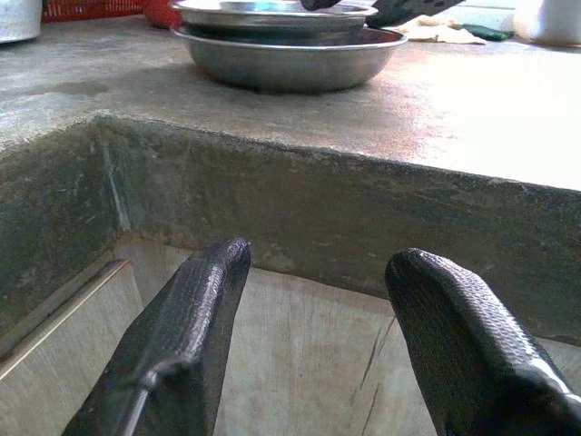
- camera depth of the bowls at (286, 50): 0.200 m
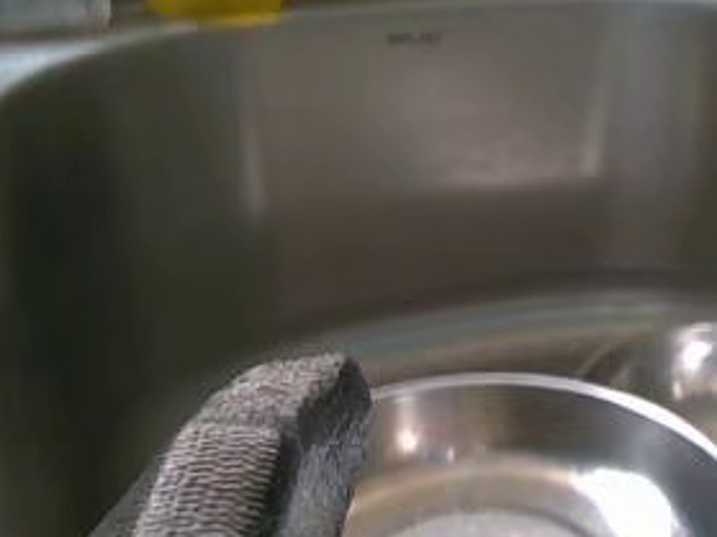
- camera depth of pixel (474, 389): 0.437 m
